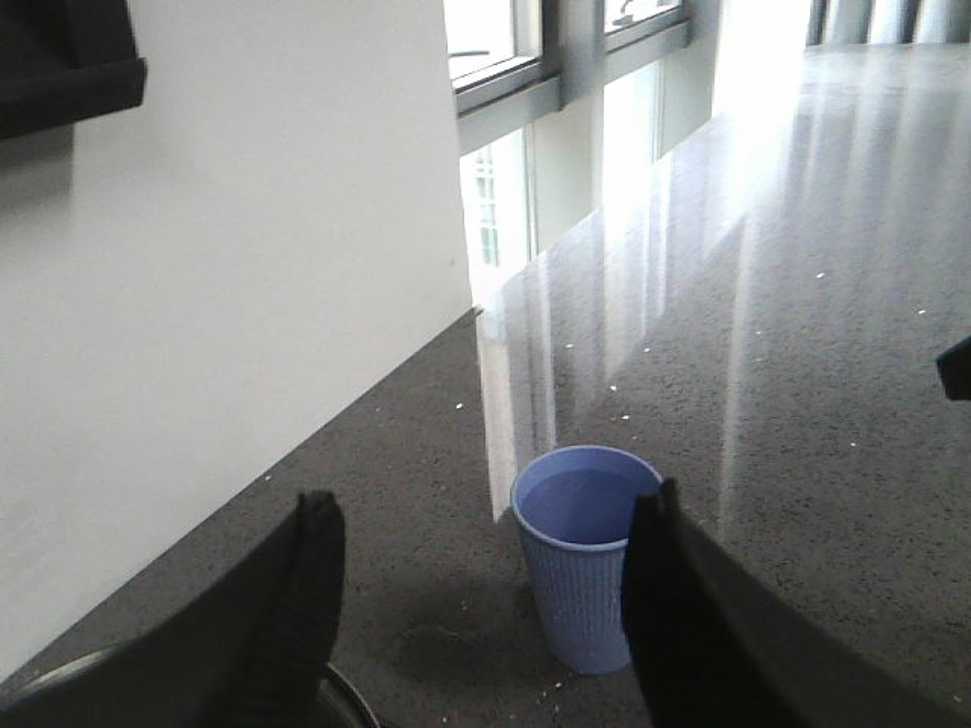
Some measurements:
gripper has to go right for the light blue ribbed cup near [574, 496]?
Yes.

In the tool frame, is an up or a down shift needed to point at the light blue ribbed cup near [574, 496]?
Move down.

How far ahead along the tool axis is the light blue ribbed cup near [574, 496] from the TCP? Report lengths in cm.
It's 27.5 centimeters.

